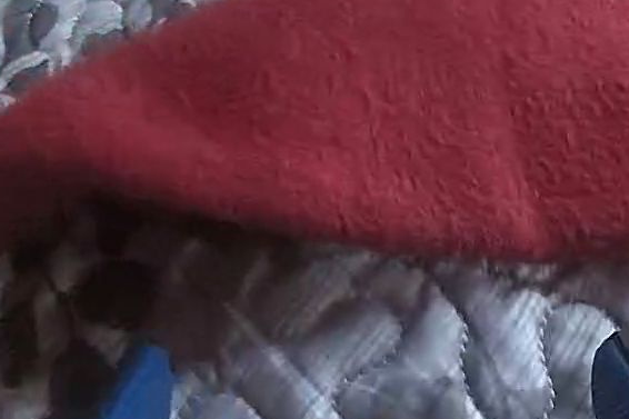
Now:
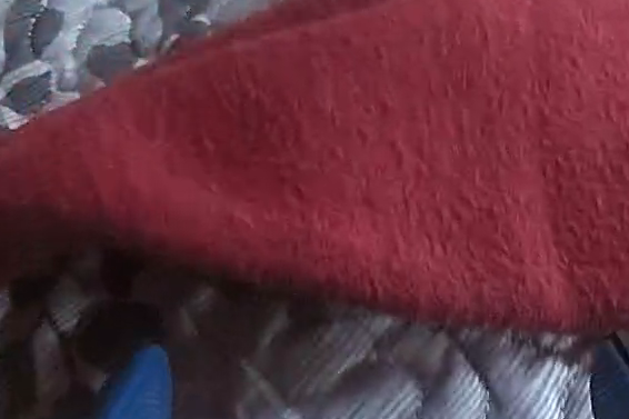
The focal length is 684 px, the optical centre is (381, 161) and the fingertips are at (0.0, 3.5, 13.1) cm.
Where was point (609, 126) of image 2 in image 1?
[577, 67]
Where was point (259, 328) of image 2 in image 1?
[241, 273]
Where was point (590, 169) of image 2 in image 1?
[559, 107]
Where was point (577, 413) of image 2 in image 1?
[556, 341]
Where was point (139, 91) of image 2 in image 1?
[118, 56]
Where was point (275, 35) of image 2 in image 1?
out of view
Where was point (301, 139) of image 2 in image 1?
[269, 86]
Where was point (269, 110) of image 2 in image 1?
[238, 63]
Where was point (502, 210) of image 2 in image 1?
[470, 147]
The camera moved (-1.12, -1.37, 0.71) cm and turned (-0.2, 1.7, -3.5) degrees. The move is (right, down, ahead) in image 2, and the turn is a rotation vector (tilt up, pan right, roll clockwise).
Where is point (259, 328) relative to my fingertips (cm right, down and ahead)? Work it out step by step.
In image 1: (241, 273)
Lens distortion: small
With the camera's turn undone = (241, 273) rotated by (0.2, -1.7, 3.5) degrees = (213, 262)
Shift in y = 262 - 328 = -66 px
Pixels from centre = 262 - 161 = 101 px
Depth = (focal length × move down - pixels from centre × move ahead) / shift = (684 × (-1.37) - 101 × 0.71) / (-66) = (-937.08 - 71.71) / (-66) = -1008.79 / (-66) = 15.3 cm
Right of the camera ≈ -2.8 cm
Down from the camera ≈ 3.9 cm
Offset = (right, down, depth) - fingertips = (-2.8, 3.9, 15.3) - (0.0, 3.5, 13.1) = (-2.8, 0.4, 2.2) cm
Would closing now pinch that exact spot? no
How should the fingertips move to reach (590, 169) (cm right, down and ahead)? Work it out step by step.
In image 1: (559, 107)
Lens distortion: small
With the camera's turn undone = (559, 107) rotated by (0.2, -1.7, 3.5) degrees = (541, 115)
Shift in y = 115 - 169 = -54 px
Pixels from centre = 115 - 161 = -46 px
Depth = (focal length × move down - pixels from centre × move ahead) / shift = (684 × (-1.37) - (-46) × 0.71) / (-54) = (-937.08 - (-32.66)) / (-54) = -904.42 / (-54) = 16.7 cm
Right of the camera ≈ 5.3 cm
Down from the camera ≈ 0.2 cm
Offset = (right, down, depth) - fingertips = (5.3, 0.2, 16.7) - (0.0, 3.5, 13.1) = (5.3, -3.3, 3.6) cm
Would closing now pinch that exact spot? no
